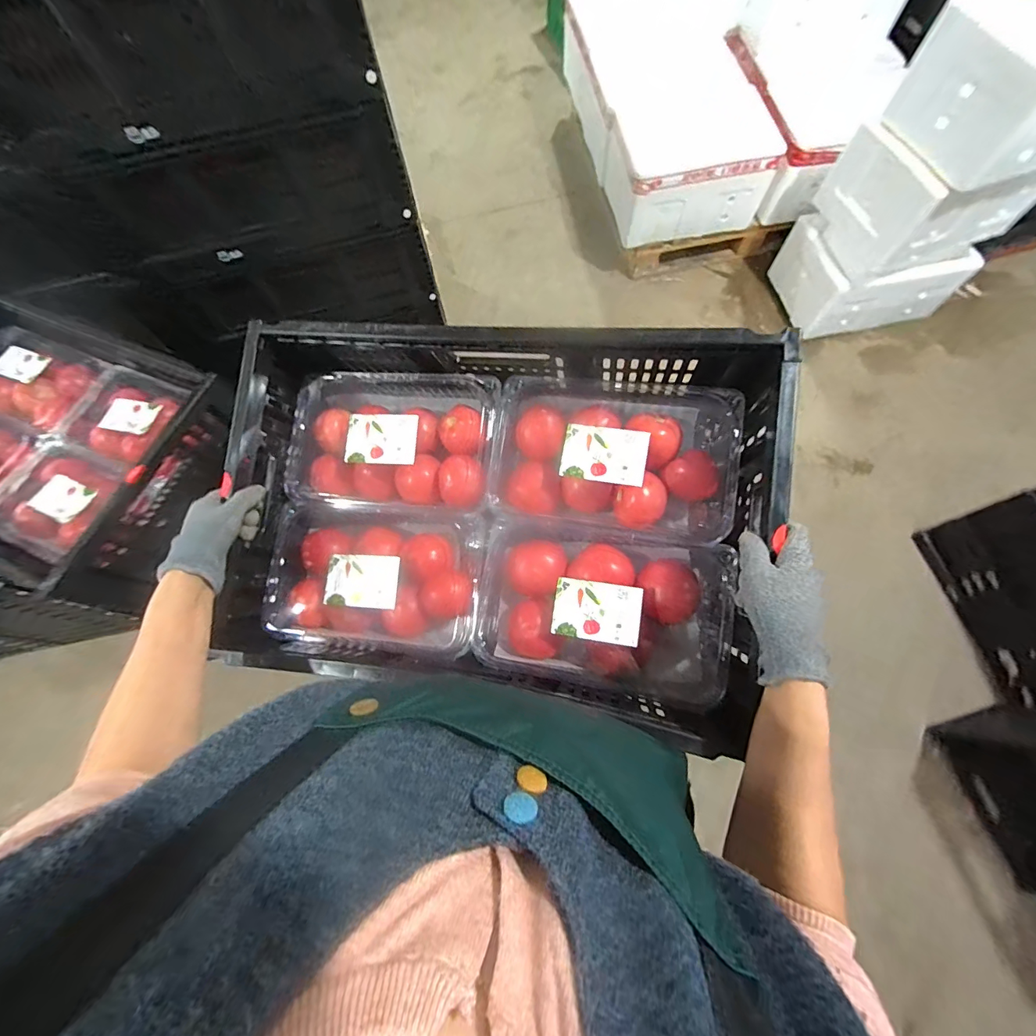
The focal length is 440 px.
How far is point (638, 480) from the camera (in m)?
0.48
